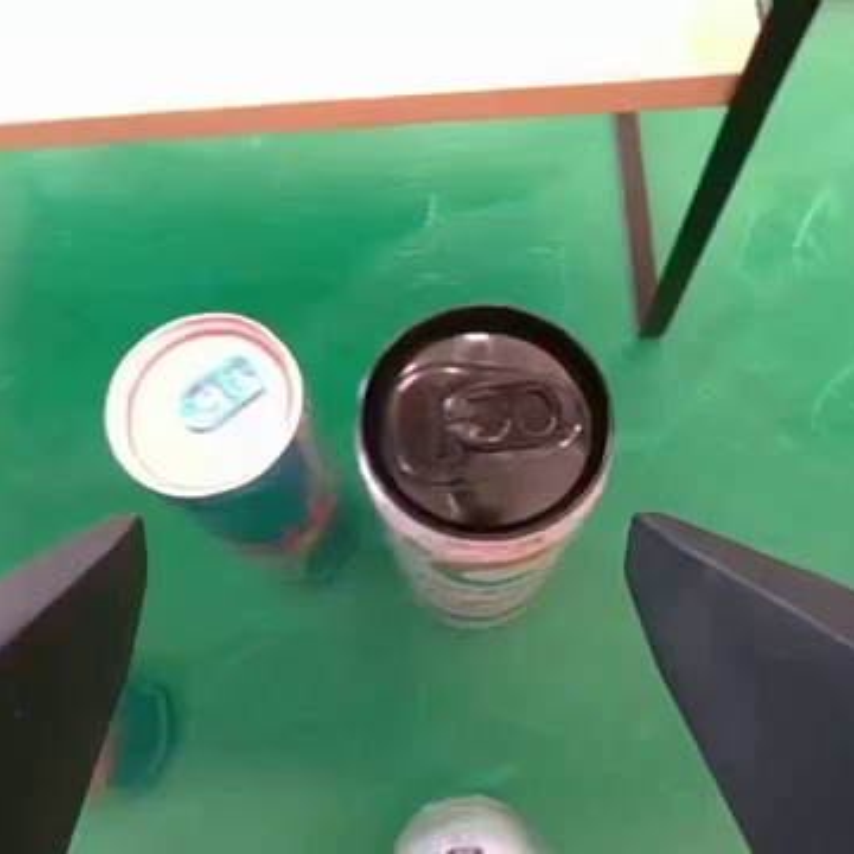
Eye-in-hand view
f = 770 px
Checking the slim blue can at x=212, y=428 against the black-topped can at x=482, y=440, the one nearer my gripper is the black-topped can.
